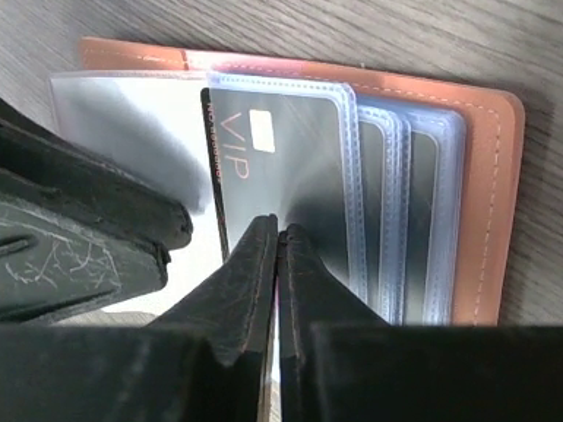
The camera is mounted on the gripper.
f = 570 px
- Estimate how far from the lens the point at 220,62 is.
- Depth: 16.4 centimeters.
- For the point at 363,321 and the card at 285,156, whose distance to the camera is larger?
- The more distant is the card at 285,156.
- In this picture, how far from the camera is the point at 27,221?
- Close to 14.9 centimeters.
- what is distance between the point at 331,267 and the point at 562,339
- 12.1 centimeters
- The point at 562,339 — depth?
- 3.4 centimeters from the camera.
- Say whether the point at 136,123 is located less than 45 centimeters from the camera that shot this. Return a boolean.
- true
